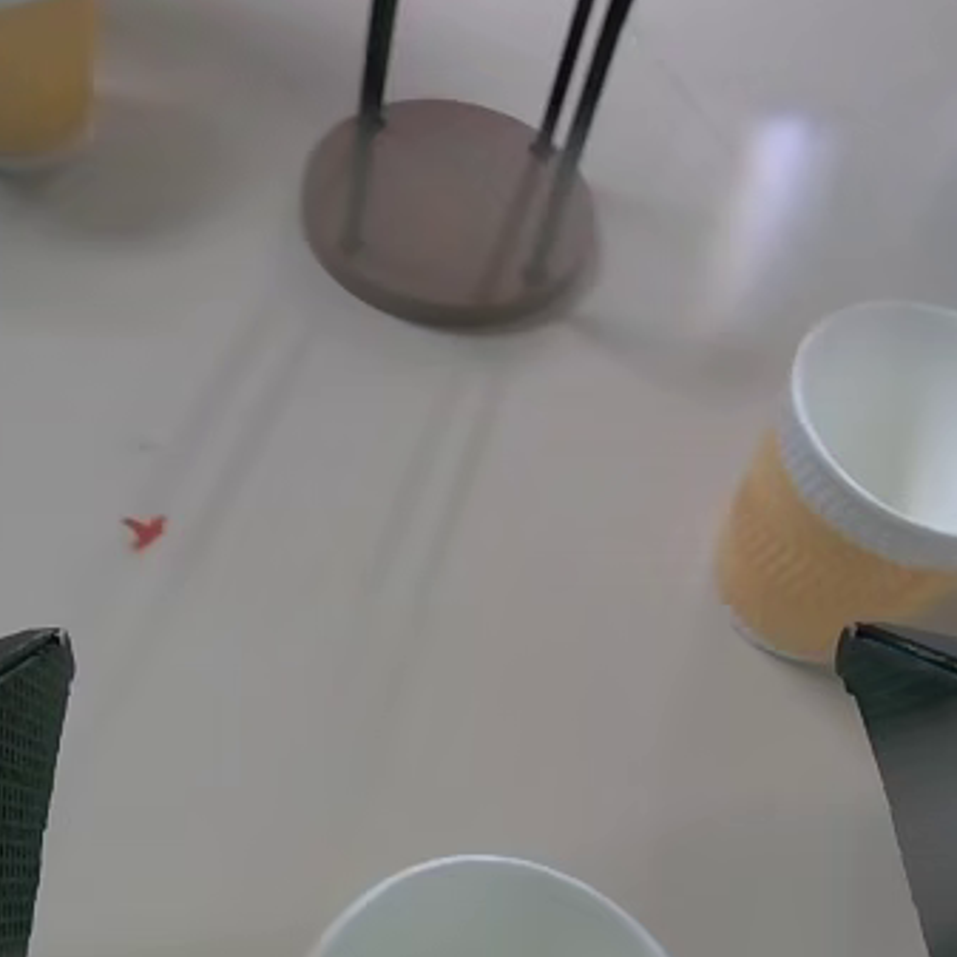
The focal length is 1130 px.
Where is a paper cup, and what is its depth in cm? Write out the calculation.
Pixel: (924, 447)
Endpoints: (799, 350), (951, 587)
Size in the image = sqrt((951 - 799)^2 + (587 - 350)^2) = 282 px
Actual size: about 7.1 cm
Depth = focal length * actual size / size in the image = 1130 * 7.1 / 282 = 28.5 cm
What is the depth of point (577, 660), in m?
0.320
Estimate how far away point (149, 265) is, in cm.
37.8
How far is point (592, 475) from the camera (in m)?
0.353
